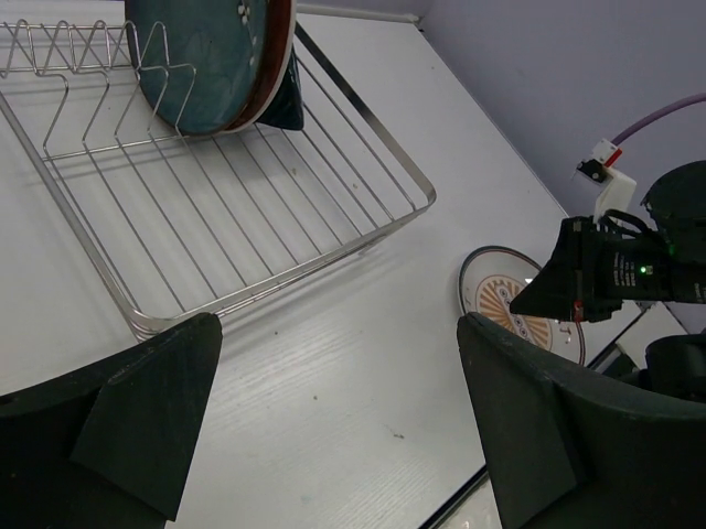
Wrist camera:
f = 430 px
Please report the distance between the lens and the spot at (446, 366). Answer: 46.9 cm
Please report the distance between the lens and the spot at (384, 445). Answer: 39.3 cm
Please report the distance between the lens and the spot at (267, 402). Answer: 36.6 cm
